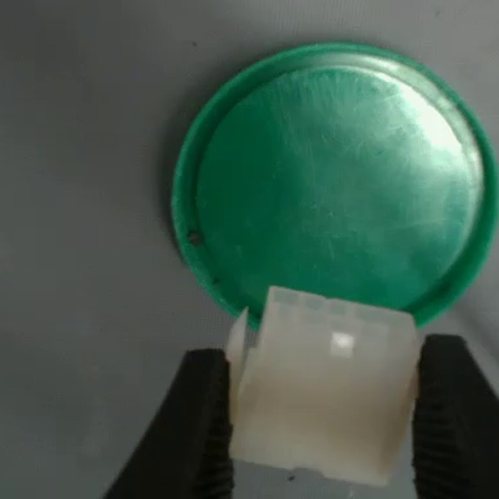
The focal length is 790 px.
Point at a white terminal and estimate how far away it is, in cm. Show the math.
Position in the image: (321, 398)
Edge pixels: (303, 468), (335, 300)
Apparent span = sqrt((335 - 303)^2 + (468 - 300)^2) = 171 px
Actual span: about 2.6 cm
Distance = focal length * actual span / apparent span = 790 * 2.6 / 171 = 12.0 cm
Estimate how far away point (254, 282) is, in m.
0.22
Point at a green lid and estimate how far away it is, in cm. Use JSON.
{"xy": [338, 184], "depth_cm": 21.4}
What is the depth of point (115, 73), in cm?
20.6
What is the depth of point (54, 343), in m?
0.23
